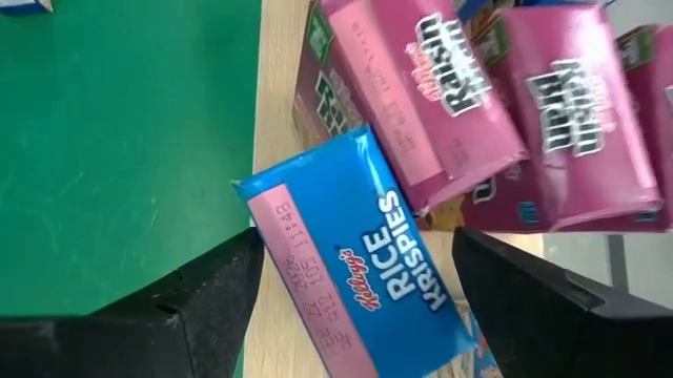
Q: Say whether the arm needs to shift left or right to align with the pink Raisin Bran cereal box at <646, 43>.
A: right B: left
A: A
Q: For alignment with the pink Raisin Bran cereal box at <646, 43>, how much vertical motion in the tool frame does the gripper need?
A: 6.1 cm down B: 6.1 cm up
A: B
Q: How far from the camera would you say the pink Raisin Bran cereal box at <646, 43> is?
A: 2.2 cm B: 11.8 cm C: 3.9 cm D: 6.8 cm
A: B
